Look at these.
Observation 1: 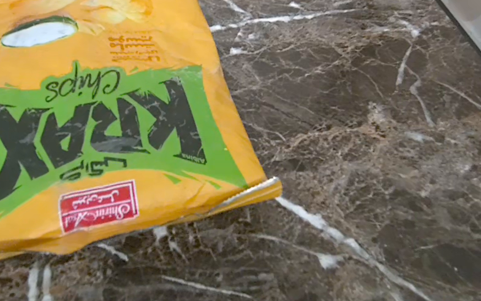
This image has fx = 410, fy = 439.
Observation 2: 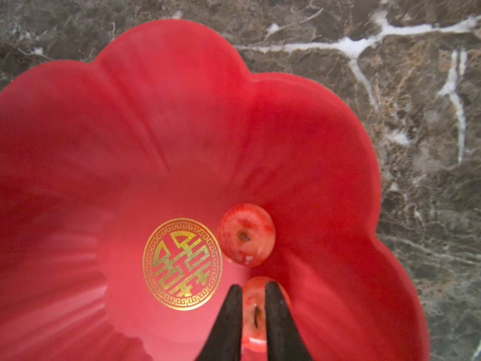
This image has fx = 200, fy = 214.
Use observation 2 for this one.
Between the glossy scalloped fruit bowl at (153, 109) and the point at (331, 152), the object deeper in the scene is the glossy scalloped fruit bowl at (153, 109).
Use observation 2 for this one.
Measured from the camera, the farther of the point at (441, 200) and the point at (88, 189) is the point at (88, 189).
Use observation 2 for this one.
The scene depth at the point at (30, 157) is 13.3 centimeters.
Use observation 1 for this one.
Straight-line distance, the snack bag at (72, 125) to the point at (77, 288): 7.0 centimeters.
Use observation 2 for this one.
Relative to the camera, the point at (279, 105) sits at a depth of 10.1 centimeters.
